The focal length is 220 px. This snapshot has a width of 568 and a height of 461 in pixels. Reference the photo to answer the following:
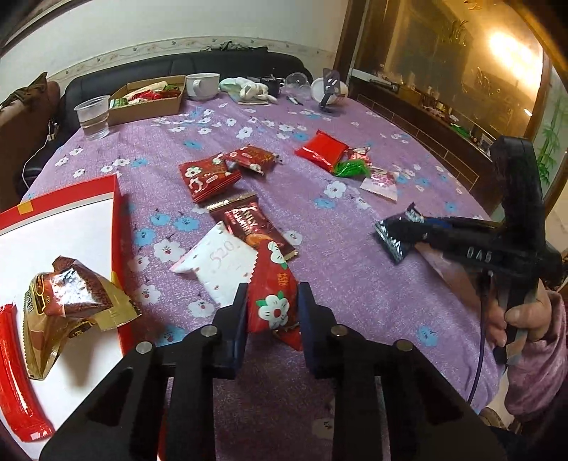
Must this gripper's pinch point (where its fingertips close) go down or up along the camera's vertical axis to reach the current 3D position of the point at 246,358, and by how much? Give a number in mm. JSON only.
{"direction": "down", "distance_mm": 43}

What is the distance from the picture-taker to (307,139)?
1.147 ft

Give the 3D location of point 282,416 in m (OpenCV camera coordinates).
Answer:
(0.005, 0.107, 0.094)

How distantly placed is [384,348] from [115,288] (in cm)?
12.9

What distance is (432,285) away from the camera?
178mm

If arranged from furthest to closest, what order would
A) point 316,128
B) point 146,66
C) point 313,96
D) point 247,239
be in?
point 146,66, point 313,96, point 316,128, point 247,239

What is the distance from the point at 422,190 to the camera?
31.3 centimetres

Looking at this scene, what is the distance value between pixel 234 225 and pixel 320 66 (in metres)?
2.026

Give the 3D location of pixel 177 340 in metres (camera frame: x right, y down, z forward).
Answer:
(-0.061, 0.068, 0.117)

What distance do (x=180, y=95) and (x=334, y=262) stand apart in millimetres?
432

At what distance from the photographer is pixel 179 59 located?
0.996m

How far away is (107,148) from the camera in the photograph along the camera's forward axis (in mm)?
255

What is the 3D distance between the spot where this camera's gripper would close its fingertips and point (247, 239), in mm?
56

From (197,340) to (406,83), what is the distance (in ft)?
5.648

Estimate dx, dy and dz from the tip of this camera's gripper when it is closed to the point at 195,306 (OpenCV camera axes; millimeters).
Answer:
(-53, 16, 6)

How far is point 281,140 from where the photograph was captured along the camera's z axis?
1.055 feet

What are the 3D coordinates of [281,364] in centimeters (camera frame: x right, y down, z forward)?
(0.5, 8.2, 11.9)

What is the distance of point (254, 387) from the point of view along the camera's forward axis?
10.6 cm

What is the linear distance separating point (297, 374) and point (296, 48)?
2.027 meters

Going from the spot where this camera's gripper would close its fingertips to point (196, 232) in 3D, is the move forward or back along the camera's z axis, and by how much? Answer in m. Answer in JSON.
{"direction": "forward", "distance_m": 0.050}

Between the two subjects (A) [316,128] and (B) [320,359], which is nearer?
(B) [320,359]

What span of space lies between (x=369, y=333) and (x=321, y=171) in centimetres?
19.6

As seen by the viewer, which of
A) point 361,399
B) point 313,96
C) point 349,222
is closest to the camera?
point 361,399

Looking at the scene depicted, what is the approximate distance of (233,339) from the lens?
7.5 cm

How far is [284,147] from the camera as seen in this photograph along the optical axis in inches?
11.76

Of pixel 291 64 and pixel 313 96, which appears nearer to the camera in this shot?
pixel 313 96

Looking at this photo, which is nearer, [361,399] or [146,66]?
[361,399]
